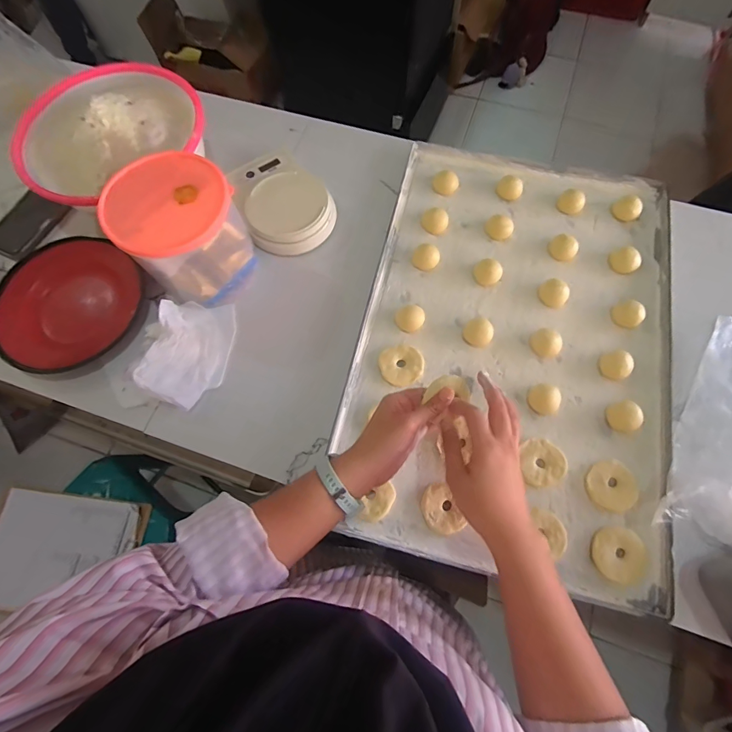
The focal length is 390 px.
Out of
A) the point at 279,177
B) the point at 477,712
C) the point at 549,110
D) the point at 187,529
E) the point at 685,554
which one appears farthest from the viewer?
the point at 549,110

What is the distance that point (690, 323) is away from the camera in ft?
1.781

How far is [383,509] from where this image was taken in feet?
1.542

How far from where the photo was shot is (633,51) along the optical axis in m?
1.839

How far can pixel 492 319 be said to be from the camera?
1.829 ft

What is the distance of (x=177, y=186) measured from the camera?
0.475m

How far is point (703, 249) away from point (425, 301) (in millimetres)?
437

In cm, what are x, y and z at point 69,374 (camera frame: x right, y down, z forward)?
(-39.3, 1.1, 53.3)

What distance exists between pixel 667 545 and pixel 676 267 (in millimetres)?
403

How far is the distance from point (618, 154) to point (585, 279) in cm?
153.8

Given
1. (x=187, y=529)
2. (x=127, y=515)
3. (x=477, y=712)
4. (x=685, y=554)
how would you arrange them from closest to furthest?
1. (x=477, y=712)
2. (x=187, y=529)
3. (x=685, y=554)
4. (x=127, y=515)

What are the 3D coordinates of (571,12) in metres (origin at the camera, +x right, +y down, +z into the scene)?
(0.986, -1.696, 1.846)

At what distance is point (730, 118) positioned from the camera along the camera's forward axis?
1580 mm

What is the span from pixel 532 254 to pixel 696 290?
243 millimetres

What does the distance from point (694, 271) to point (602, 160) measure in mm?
1451

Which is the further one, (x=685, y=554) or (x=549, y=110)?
(x=549, y=110)

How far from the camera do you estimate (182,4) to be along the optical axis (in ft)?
4.809

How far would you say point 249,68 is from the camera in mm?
1383

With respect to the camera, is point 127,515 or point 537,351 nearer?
point 537,351

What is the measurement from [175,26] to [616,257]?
170.3 centimetres

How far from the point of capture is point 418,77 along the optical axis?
1.279m

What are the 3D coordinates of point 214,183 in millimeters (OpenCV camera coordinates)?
(-183, -221, 478)

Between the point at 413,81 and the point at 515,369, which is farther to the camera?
the point at 413,81
